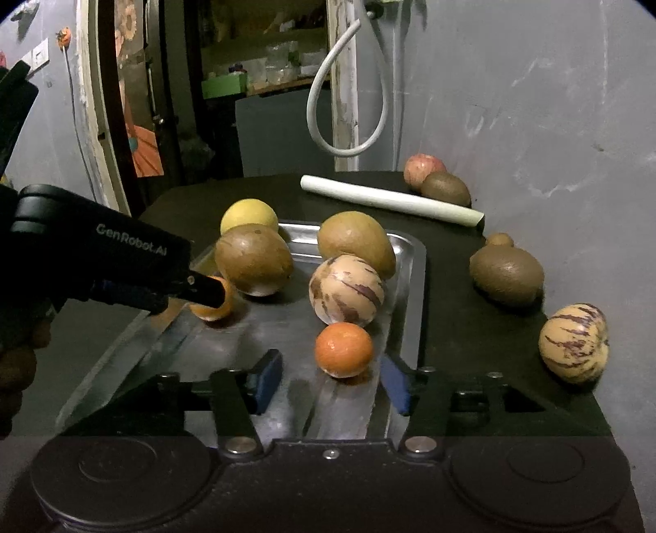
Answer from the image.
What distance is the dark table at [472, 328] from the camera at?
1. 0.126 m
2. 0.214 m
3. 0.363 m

2. 0.214 m

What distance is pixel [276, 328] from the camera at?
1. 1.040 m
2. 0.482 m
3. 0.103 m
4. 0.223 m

4. 0.223 m

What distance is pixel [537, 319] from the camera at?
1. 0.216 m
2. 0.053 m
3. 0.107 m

1. 0.216 m

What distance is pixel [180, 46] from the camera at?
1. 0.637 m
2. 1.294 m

2. 1.294 m

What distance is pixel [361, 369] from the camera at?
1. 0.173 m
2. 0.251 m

1. 0.173 m

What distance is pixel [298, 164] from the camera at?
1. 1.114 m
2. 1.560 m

1. 1.114 m

